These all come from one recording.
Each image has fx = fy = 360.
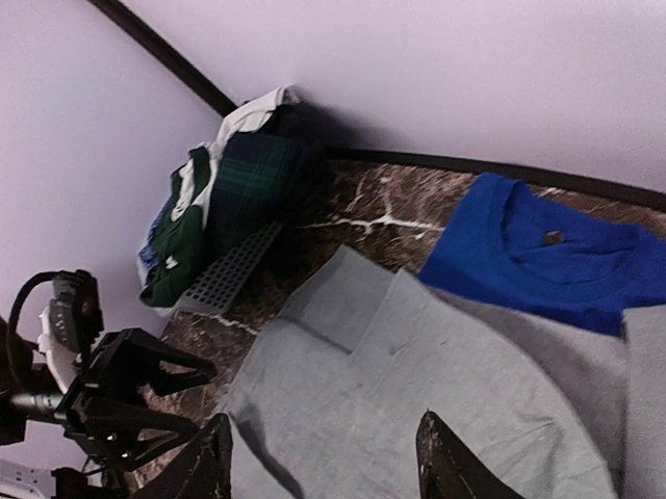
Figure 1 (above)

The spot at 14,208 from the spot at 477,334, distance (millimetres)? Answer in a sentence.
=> The actual distance between the spot at 14,208 and the spot at 477,334 is close to 696mm.
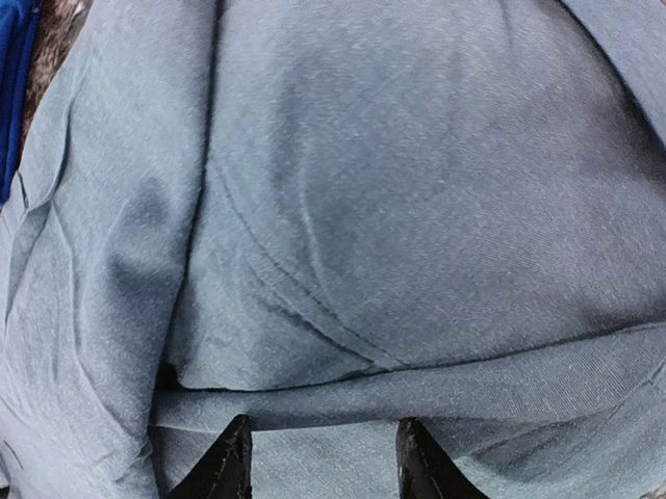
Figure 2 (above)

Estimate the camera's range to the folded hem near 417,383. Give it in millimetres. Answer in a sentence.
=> The folded hem near 417,383 has a depth from the camera of 88mm.
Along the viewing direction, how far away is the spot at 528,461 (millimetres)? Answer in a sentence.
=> Measured from the camera, the spot at 528,461 is 84mm away.
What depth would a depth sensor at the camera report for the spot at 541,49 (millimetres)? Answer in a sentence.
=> The spot at 541,49 appears at a camera distance of 69mm.
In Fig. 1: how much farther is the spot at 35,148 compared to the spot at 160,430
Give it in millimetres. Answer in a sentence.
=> The distance from the camera to the spot at 35,148 minus the distance to the spot at 160,430 comes out to 253mm.
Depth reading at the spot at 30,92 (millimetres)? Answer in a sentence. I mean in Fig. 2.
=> The photo places the spot at 30,92 at a depth of 118mm.
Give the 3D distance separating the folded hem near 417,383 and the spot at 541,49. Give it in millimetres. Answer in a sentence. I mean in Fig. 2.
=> In the real scene, the folded hem near 417,383 and the spot at 541,49 are separated by 94mm, point to point.
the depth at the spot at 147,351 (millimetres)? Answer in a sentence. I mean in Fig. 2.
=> The distance from the camera to the spot at 147,351 is 102mm.
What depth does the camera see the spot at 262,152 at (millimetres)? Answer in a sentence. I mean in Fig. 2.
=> From the lens, the spot at 262,152 is about 94mm away.
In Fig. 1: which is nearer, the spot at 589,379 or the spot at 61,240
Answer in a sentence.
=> Looking at the spot at 589,379 and the spot at 61,240, the camera sits closer to the spot at 589,379.
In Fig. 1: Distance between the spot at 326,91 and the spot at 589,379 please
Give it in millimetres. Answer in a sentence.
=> Going straight from the spot at 326,91 to the spot at 589,379 covers 456mm.
